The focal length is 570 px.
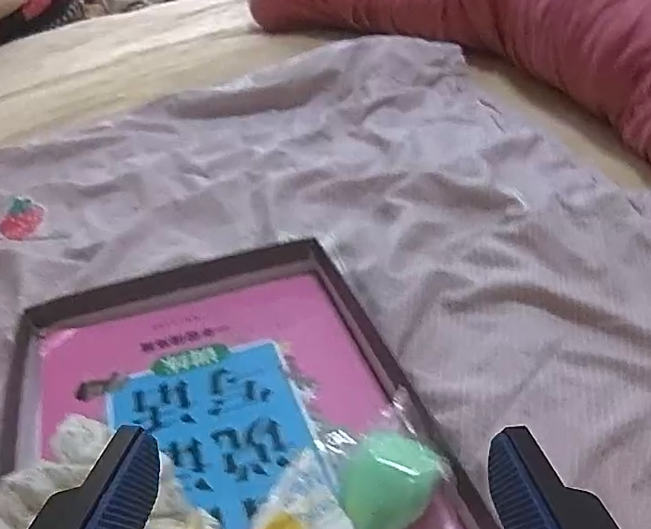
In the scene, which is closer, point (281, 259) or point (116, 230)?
point (281, 259)

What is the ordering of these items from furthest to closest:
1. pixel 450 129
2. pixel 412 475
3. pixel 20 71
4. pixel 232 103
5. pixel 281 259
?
pixel 20 71 → pixel 232 103 → pixel 450 129 → pixel 281 259 → pixel 412 475

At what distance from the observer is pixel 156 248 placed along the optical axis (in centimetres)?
47.8

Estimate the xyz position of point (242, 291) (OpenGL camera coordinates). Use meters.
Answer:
(-0.060, -0.019, -0.415)

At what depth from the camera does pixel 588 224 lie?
411 millimetres

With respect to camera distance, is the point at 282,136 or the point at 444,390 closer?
the point at 444,390

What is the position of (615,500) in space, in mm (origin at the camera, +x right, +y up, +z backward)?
(145, -117, -244)

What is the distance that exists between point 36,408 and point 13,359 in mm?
35

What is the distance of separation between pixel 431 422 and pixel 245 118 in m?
0.526

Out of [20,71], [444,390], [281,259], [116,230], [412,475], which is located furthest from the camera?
[20,71]

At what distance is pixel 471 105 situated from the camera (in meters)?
0.664

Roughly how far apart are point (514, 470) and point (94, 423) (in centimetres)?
19.7

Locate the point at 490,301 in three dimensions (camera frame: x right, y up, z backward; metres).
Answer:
(0.111, -0.024, -0.376)

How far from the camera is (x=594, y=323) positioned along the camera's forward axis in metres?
0.342

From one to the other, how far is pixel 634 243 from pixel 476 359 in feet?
0.552

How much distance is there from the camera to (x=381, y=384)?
33.6cm

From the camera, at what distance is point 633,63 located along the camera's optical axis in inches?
20.13

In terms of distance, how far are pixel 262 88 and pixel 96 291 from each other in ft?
1.344

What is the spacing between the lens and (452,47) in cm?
76.8

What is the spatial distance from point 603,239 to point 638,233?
3.1 centimetres

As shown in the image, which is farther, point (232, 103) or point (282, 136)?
point (232, 103)

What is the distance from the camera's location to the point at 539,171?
1.679 ft

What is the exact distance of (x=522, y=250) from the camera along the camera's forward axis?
1.339ft
